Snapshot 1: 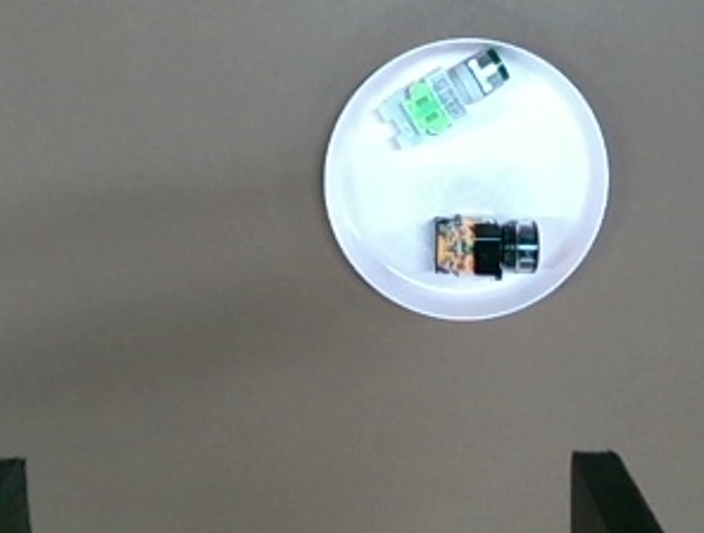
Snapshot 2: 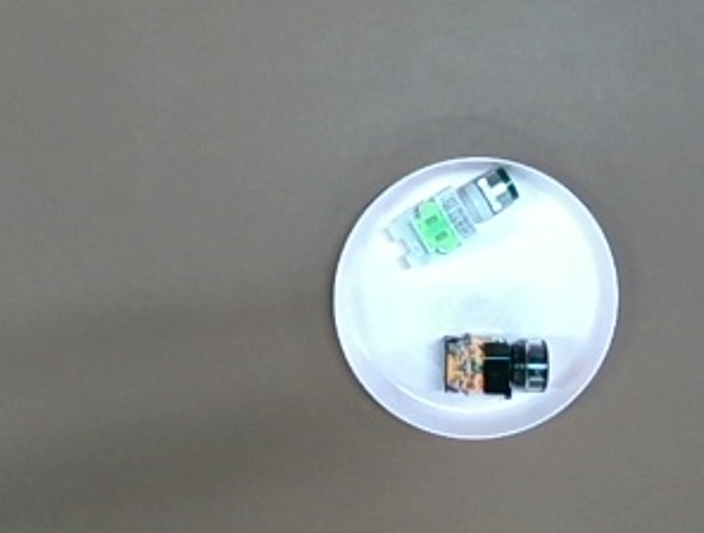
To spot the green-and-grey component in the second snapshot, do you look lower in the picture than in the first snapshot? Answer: Yes.
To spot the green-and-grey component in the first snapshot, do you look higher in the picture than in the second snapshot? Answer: Yes.
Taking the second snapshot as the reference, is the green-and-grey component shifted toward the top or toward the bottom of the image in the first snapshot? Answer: Toward the top.
